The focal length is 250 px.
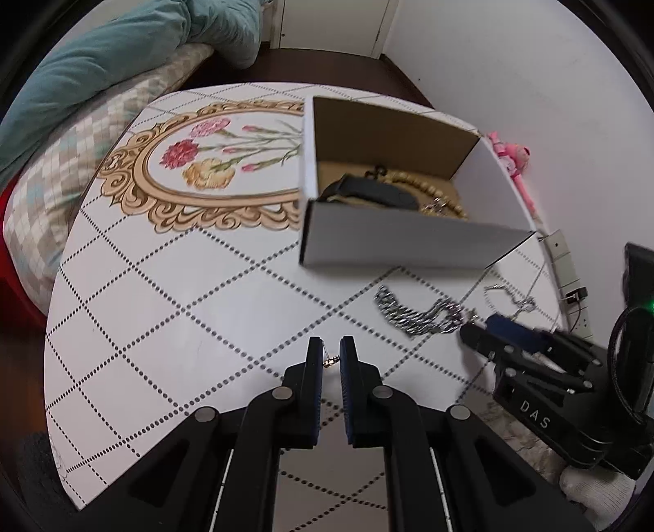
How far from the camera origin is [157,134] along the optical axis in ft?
0.693

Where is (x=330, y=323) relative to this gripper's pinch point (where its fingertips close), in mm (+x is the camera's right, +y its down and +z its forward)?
(1, -5, 35)

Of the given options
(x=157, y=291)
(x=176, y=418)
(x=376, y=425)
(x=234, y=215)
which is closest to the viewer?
(x=376, y=425)

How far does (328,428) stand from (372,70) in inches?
81.04

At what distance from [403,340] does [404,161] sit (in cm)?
17.3

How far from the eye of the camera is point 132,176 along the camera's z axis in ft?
0.600

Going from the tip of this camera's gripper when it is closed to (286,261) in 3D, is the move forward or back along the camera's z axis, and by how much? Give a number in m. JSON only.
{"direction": "forward", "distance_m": 0.047}

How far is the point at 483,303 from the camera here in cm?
19.4

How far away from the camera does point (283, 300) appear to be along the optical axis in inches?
6.51

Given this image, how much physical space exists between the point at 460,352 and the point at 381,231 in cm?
11.6

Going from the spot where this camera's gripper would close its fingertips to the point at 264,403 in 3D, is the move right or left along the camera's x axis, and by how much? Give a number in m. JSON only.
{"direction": "left", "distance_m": 0.020}

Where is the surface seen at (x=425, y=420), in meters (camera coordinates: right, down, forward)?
(0.031, 0.046, 0.068)

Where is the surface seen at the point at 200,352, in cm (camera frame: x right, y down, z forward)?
(-8.3, 4.8, 14.1)

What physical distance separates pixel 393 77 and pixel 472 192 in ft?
5.996

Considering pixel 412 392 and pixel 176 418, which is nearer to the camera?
pixel 176 418

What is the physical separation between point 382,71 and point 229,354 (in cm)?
207.9

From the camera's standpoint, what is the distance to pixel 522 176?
0.631 m

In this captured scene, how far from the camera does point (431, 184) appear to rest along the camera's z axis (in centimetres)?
23.7

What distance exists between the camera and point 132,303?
0.466 feet

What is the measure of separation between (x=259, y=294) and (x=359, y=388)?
102 millimetres

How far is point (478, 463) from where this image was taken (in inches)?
1.69

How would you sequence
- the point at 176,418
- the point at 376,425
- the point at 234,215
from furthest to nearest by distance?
the point at 234,215
the point at 176,418
the point at 376,425

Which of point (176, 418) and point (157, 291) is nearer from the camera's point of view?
point (176, 418)

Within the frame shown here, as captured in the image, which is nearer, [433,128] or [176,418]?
[176,418]

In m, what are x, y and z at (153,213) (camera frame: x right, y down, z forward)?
(-0.152, -0.056, 0.172)

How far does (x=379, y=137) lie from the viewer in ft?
0.654

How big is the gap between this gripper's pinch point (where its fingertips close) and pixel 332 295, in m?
0.048
